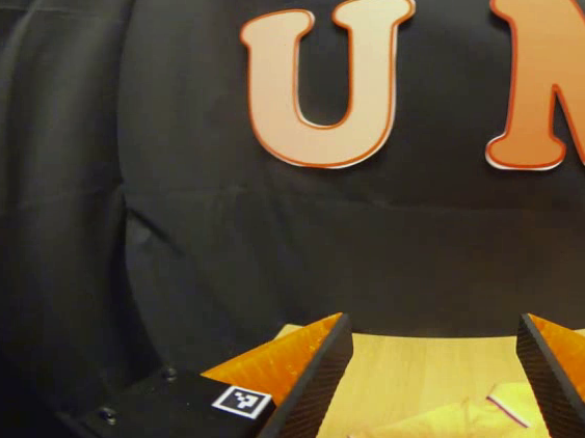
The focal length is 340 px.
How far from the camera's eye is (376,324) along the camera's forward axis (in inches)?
25.26

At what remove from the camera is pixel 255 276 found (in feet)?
2.380

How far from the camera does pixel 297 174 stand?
0.604 m

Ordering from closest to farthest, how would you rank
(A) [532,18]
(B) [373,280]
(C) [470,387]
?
(A) [532,18], (C) [470,387], (B) [373,280]

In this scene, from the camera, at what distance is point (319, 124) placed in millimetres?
544

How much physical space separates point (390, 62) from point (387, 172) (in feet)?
0.655

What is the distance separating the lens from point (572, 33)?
0.896 feet

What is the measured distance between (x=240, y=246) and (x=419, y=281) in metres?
0.371

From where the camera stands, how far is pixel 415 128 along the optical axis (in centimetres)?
45.8

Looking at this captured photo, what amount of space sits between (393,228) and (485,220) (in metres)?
0.156

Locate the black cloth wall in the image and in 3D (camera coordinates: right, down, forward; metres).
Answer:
(435, 243), at (0.234, 0.050, 0.513)

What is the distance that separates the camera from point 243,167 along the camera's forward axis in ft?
2.192

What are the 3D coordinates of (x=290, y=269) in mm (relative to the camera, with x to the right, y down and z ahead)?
(-9, 116, 685)

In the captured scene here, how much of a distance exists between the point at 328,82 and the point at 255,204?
1.004ft

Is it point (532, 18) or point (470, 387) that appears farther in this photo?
point (470, 387)

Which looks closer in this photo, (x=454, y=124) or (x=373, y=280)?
(x=454, y=124)

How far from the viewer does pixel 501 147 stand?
391mm

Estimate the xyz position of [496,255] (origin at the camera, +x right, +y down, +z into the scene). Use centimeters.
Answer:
(32.6, 7.9, 46.9)
